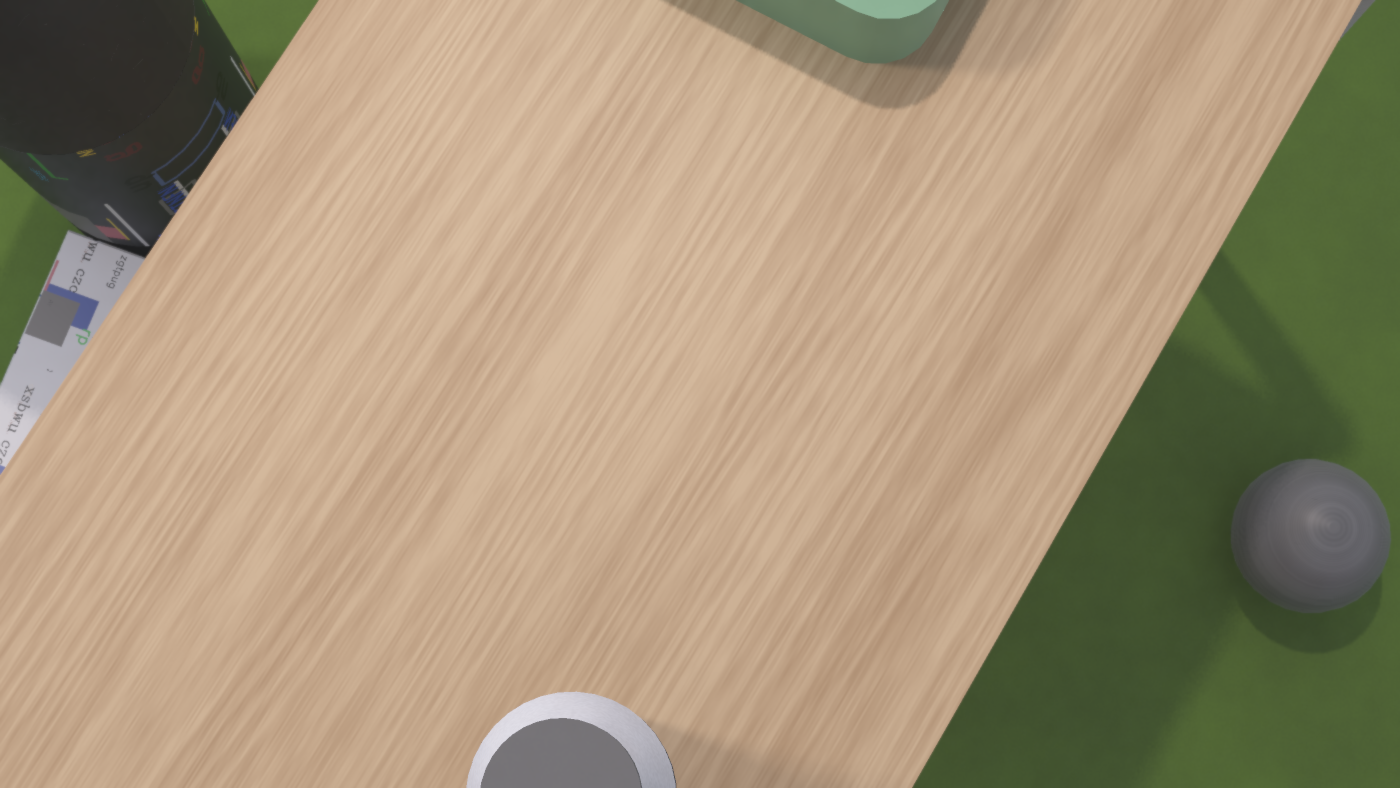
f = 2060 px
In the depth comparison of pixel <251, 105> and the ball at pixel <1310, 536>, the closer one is pixel <251, 105>.
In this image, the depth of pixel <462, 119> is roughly 53 centimetres.
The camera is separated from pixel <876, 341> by 52 centimetres.
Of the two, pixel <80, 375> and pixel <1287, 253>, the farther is pixel <1287, 253>.
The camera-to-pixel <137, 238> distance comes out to 75 centimetres.
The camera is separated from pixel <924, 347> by 52 centimetres.
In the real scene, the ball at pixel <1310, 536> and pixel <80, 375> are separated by 44 centimetres, point to point.
